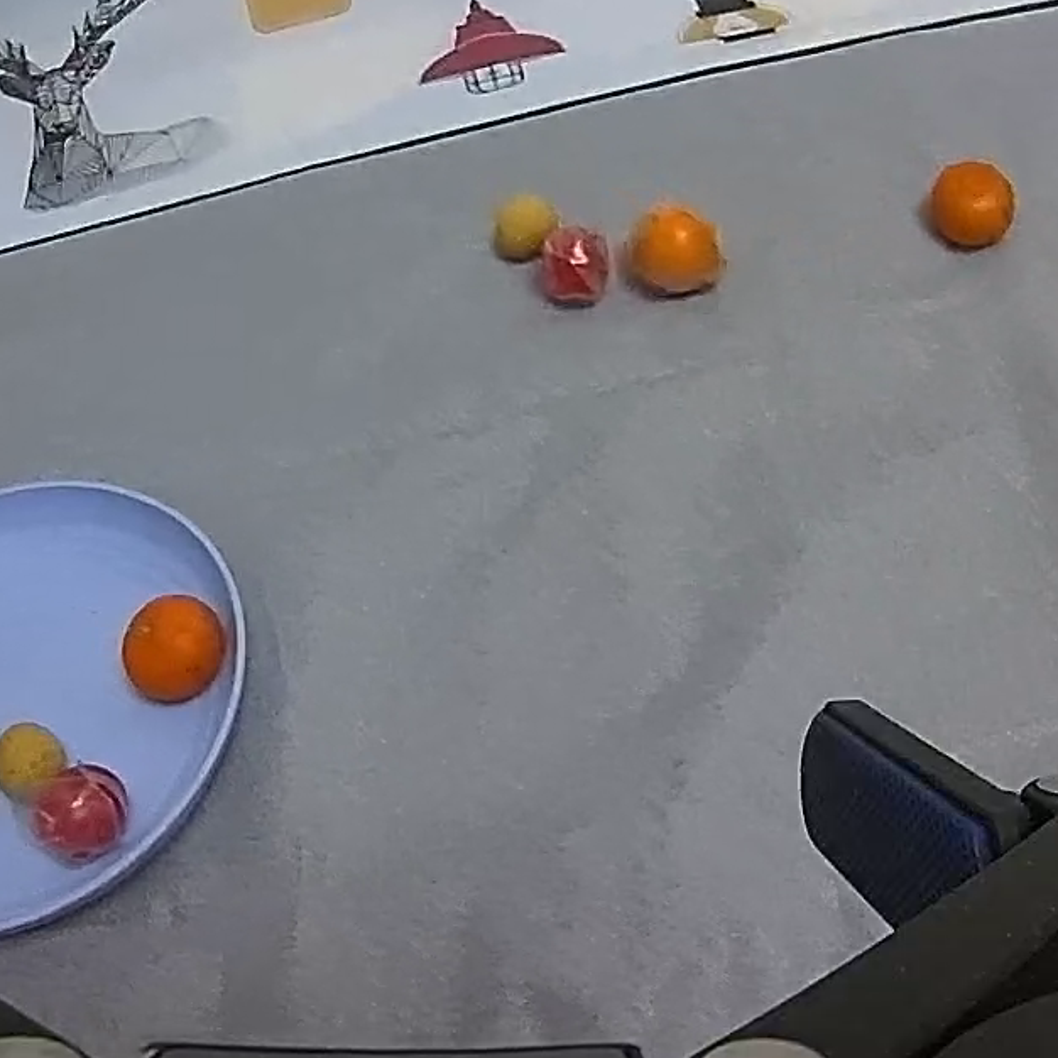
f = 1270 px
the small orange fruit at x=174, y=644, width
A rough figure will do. Probably around 38mm.
